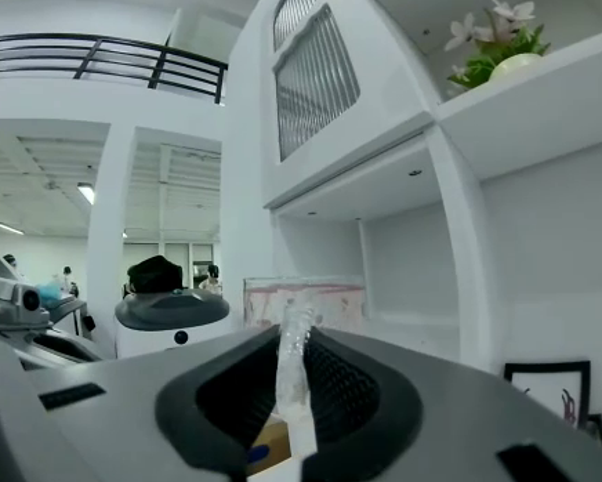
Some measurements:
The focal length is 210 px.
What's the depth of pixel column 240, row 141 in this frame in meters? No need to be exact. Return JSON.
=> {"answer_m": 1.3}
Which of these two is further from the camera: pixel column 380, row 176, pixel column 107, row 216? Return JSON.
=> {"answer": "pixel column 107, row 216"}
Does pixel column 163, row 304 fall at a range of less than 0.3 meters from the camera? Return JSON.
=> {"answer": false}
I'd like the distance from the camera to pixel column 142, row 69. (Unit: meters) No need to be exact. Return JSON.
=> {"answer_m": 1.5}
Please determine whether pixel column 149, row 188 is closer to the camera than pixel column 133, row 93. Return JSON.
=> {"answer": false}
